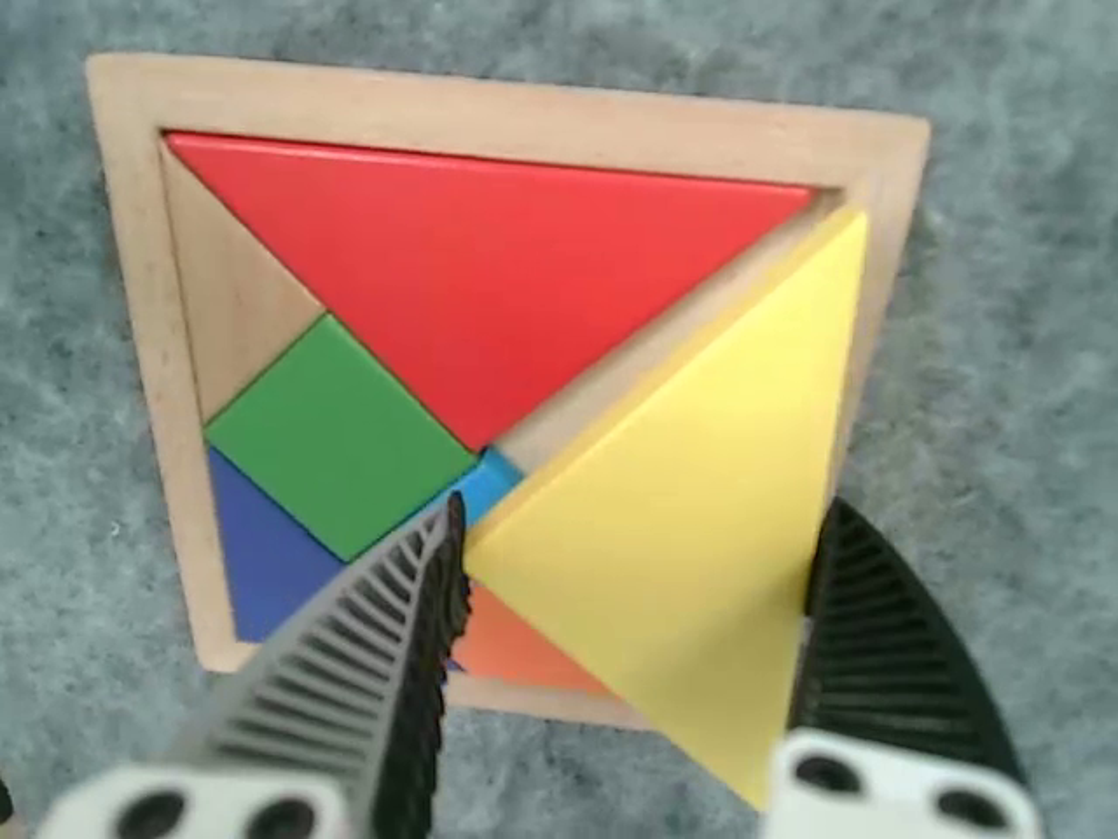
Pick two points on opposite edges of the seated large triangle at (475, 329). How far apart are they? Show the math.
True size ≈ 4.7 cm
Endpoints: (465, 444), (490, 162)
Size in the image = √((490 - 465)² + (444 - 162)²) = 283 px
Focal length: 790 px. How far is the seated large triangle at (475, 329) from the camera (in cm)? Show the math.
Distance from the camera = focal length · true size / size in the image = 790 · 4.7 / 283 = 13.1 cm
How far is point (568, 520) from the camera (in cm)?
10.7
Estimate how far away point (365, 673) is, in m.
0.09
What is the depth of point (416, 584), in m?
0.10
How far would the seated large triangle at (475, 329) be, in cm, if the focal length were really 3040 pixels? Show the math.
Distance from the camera = focal length · true size / size in the image = 3040 · 4.7 / 283 = 50.5 cm
